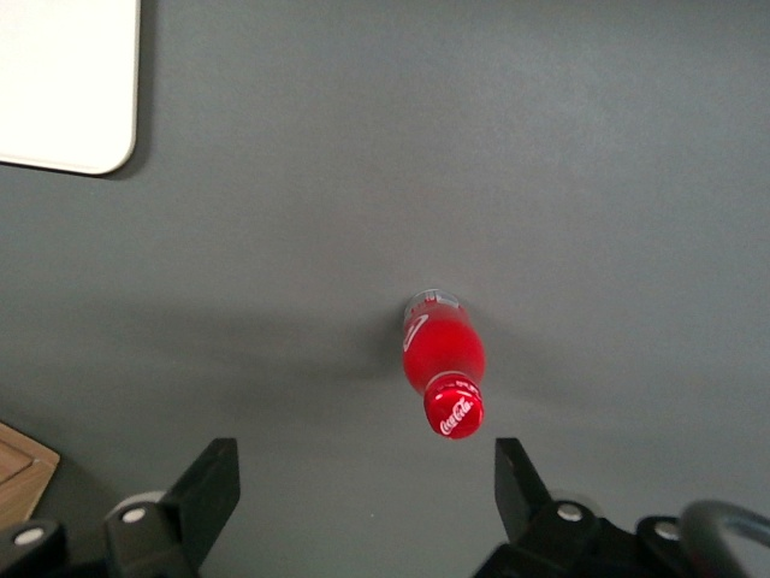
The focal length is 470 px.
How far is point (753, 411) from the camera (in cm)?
40.7
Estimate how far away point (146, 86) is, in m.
0.37
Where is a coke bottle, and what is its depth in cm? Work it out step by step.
Pixel: (445, 361)
Opposite edges: (403, 364), (484, 364)
Span in the image = 484 − 403 = 81 px
True span ≈ 4.7 cm
Distance from the camera = focal length × true span / span in the image = 470 × 4.7 / 81 = 27.3 cm
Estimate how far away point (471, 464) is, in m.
0.42
